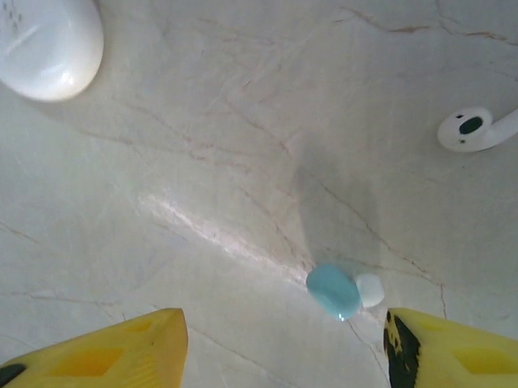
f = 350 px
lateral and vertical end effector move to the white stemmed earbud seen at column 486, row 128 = Right by 6.0 cm; up by 4.5 cm.
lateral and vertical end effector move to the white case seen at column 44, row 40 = Left by 8.7 cm; up by 6.8 cm.
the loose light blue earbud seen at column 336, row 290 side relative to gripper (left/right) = Right.
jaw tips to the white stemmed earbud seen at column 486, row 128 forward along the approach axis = 3.3 cm.
